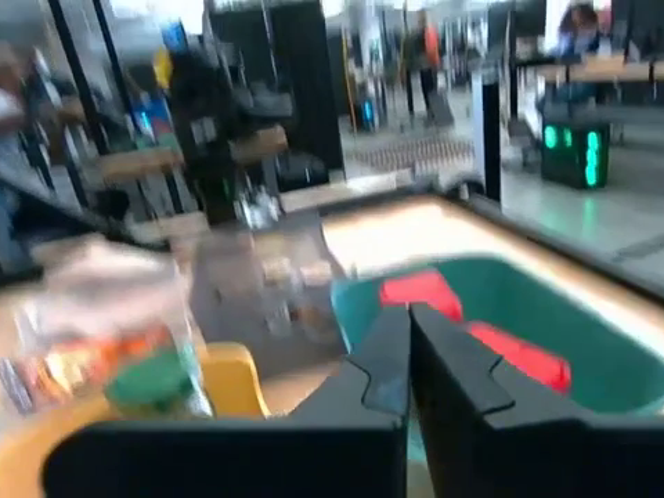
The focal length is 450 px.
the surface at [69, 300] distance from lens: 550 millimeters
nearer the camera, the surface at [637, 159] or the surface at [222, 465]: the surface at [222, 465]
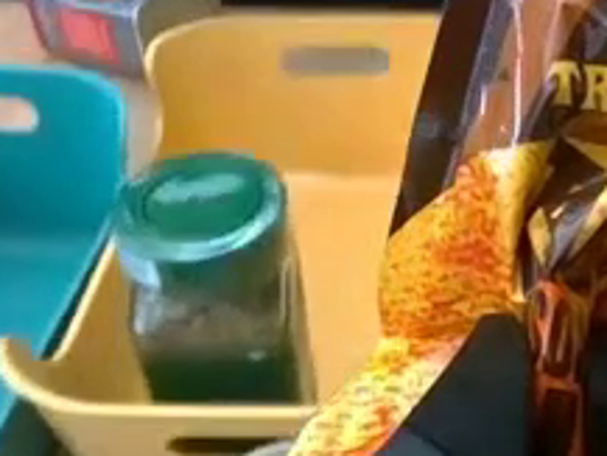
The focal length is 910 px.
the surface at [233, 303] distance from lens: 239 millimeters
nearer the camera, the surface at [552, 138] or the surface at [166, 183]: the surface at [552, 138]
